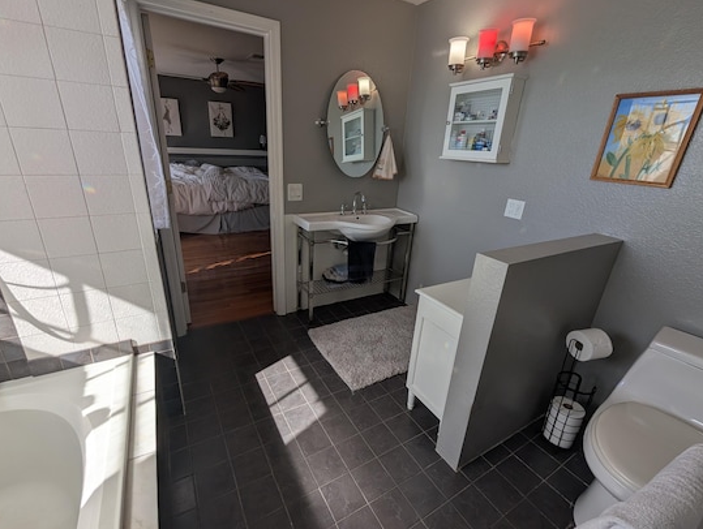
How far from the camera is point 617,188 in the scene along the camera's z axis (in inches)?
61.8

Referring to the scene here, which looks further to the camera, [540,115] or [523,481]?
[540,115]

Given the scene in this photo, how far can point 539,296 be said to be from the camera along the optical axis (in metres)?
1.34

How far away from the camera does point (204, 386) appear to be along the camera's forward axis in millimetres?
1884

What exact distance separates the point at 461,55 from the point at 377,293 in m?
2.05

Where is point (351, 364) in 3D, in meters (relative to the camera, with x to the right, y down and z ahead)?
(-0.01, 0.67, 2.13)

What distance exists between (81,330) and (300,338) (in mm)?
1343

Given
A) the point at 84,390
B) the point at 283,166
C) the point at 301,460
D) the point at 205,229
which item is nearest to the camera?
the point at 84,390

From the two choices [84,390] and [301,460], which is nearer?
[84,390]

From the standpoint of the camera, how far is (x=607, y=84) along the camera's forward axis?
1556 millimetres

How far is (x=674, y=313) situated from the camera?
148 cm

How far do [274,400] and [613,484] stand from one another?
1.51 meters

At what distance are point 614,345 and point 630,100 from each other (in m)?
1.20

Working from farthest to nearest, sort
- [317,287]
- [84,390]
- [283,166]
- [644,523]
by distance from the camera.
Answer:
[317,287]
[283,166]
[84,390]
[644,523]

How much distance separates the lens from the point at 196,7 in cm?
175

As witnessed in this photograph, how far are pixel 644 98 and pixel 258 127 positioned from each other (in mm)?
5939

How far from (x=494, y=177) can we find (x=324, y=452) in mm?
1922

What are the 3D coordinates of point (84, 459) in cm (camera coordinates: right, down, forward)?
(-92, 67, 106)

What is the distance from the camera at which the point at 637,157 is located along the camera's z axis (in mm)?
1495

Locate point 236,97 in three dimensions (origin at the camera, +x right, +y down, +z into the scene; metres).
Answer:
(-2.17, -3.14, 5.78)

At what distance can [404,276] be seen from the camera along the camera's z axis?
2.99 metres

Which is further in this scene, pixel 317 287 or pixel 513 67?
pixel 317 287

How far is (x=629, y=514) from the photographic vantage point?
71 cm
